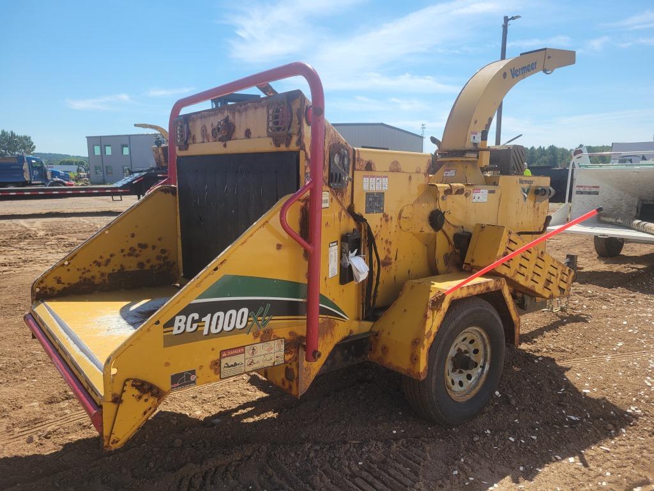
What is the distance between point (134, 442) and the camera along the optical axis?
3.04 metres

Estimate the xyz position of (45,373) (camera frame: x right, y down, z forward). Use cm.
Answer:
(-248, 112, 407)

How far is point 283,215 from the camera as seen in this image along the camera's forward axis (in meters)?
2.39

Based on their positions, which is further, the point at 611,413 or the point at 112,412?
the point at 611,413

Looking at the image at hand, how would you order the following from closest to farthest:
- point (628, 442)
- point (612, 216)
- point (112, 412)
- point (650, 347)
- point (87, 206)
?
point (112, 412)
point (628, 442)
point (650, 347)
point (612, 216)
point (87, 206)

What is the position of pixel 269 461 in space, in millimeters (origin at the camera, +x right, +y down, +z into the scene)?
(-352, 1328, 2850)

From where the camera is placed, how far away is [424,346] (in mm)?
2879

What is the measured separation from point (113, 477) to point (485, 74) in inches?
185

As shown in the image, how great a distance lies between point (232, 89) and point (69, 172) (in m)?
67.0

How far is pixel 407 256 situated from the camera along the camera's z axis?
3.46 m

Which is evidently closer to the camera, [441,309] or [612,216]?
[441,309]

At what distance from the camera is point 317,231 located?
2523 mm

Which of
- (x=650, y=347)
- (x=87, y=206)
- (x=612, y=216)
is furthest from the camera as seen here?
(x=87, y=206)

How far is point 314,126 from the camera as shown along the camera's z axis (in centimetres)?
244

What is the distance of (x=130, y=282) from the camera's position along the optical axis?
373cm

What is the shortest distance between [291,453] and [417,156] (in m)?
2.20

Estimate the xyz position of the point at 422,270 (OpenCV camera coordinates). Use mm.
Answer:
(752, 199, 3643)

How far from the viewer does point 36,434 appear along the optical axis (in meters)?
3.15

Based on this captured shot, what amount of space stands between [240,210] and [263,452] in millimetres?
1589

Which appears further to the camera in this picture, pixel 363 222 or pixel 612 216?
pixel 612 216

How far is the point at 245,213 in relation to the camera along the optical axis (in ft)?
10.3

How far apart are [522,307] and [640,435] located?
138cm

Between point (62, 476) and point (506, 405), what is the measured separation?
3095 mm
